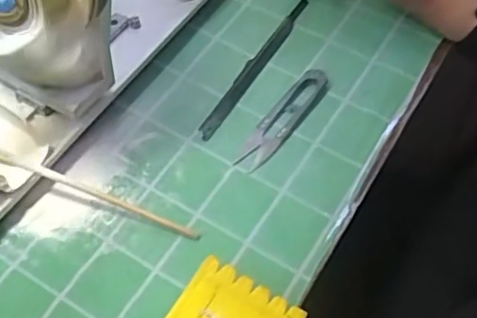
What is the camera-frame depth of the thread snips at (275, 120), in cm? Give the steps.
Opposite edges: (324, 72), (244, 166)
Actual size parallel to the image plane: about 9.0 cm
Size in the image = sqrt((324 - 244)^2 + (166 - 72)^2) = 123 px
Focal length: about 620 px
Depth = focal length * actual size / size in the image = 620 * 9.0 / 123 = 45.4 cm
